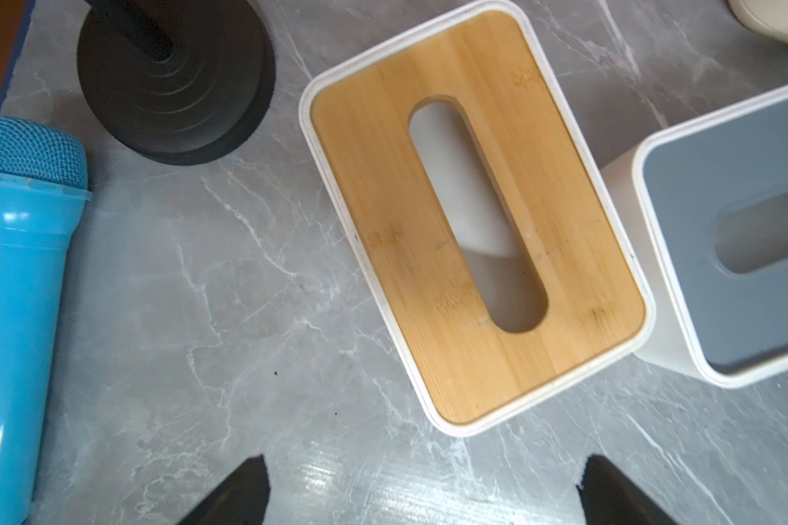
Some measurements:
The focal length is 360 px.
Prompt: remaining TCP advance to the blue microphone near <15, 336>?
Response: About 99 mm.

Prompt: whats the distance gripper tips -> the wood lid near <475, 213>
Response: That's about 168 mm.

Prompt: What left-right shift would put the TCP in line with the blue microphone near <15, 336>?
Response: Roughly 225 mm left.

